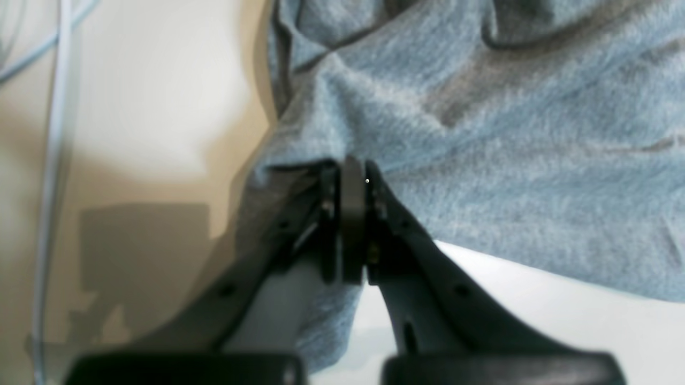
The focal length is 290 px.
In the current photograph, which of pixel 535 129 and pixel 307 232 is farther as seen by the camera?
pixel 535 129

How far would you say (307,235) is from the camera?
84 millimetres

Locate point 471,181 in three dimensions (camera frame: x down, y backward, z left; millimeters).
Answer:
(-6, -128, -54)

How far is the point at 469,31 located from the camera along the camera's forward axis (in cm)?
12.3

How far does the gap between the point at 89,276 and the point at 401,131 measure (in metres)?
0.14

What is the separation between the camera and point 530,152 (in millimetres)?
133

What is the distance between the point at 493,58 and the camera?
0.13 metres

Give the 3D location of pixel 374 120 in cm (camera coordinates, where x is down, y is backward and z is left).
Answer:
(-3.1, -11.9, -1.1)

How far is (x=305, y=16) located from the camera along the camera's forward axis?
11.8cm

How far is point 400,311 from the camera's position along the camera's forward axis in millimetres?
84

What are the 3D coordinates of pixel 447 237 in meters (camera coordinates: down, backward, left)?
(0.019, -0.134, -0.046)

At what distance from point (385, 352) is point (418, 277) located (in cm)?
9.0

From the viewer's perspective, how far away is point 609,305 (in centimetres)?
15.3

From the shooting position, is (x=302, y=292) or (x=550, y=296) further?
(x=550, y=296)

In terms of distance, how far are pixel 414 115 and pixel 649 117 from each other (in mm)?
115

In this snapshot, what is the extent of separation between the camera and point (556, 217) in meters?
0.14

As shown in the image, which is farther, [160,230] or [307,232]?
[160,230]

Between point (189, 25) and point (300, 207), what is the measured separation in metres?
0.09

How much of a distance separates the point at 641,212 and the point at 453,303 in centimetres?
15.7

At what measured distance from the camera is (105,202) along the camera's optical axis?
0.394 feet

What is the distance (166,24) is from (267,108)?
2.03 inches
